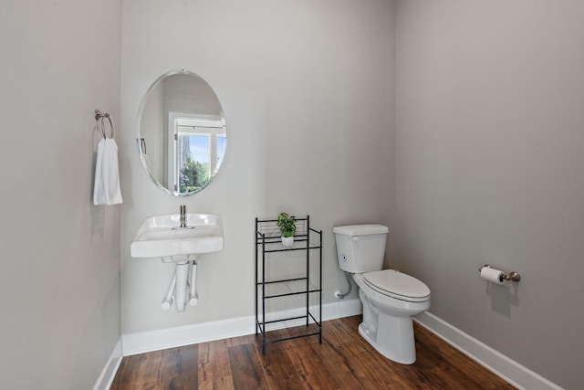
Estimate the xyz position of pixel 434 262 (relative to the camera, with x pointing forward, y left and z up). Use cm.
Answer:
(212, -109, -52)

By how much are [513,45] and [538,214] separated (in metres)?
0.97

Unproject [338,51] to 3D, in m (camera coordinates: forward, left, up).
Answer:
(2.32, -0.39, 1.20)

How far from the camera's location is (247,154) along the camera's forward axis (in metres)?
2.07

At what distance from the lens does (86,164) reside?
1.31 metres

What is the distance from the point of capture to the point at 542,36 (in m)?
1.46

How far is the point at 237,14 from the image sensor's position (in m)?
2.02

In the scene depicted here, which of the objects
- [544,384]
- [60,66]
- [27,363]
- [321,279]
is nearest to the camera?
[27,363]

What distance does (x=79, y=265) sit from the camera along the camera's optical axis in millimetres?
1213

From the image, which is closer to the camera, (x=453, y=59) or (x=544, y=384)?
(x=544, y=384)

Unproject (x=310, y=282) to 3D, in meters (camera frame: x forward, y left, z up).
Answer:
(2.30, -0.16, -0.73)

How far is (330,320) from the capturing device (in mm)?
2322

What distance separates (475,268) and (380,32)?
6.79ft

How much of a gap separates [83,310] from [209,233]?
0.73 meters

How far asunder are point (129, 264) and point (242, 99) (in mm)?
1393

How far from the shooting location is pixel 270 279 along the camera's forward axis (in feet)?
7.14

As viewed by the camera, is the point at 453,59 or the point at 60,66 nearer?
the point at 60,66

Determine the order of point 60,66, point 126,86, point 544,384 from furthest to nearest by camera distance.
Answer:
point 126,86, point 544,384, point 60,66

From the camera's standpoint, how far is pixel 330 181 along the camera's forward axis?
7.58ft

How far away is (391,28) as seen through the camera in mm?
2494

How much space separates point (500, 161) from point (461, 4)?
112 centimetres

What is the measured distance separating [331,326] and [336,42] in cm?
233

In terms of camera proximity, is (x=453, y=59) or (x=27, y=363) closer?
(x=27, y=363)
